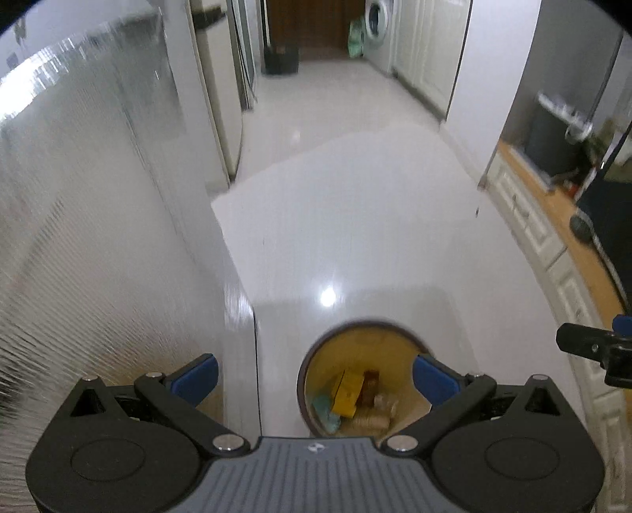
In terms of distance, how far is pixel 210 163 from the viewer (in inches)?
37.85

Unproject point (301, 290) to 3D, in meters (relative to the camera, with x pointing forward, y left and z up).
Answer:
(0.847, 0.039, -0.005)

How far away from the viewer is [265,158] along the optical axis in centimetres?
117.2

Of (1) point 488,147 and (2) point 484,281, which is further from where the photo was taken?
(1) point 488,147

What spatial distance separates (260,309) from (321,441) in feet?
2.534

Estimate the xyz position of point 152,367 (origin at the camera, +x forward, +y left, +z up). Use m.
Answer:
(0.195, 0.124, -0.060)

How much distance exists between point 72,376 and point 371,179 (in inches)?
45.53

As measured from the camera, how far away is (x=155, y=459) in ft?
0.159

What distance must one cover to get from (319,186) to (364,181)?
0.597 ft

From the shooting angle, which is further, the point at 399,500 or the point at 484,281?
the point at 484,281

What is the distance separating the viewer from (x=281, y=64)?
1693 millimetres

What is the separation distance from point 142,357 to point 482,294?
930 millimetres

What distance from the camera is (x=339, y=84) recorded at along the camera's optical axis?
1.649 metres

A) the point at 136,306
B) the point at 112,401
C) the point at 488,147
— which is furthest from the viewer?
the point at 488,147

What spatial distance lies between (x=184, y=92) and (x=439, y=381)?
0.989 meters

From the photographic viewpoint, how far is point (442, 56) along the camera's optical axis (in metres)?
1.076

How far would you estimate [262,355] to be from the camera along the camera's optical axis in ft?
2.459

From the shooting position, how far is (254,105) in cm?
146.8

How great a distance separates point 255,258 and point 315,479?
0.885m

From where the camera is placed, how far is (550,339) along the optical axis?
2.467ft

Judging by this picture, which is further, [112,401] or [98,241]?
[98,241]

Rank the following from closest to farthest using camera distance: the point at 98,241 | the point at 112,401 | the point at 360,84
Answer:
the point at 112,401 < the point at 98,241 < the point at 360,84

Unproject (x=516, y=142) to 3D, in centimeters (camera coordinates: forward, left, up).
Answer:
(86.5, -80.1, 58.3)
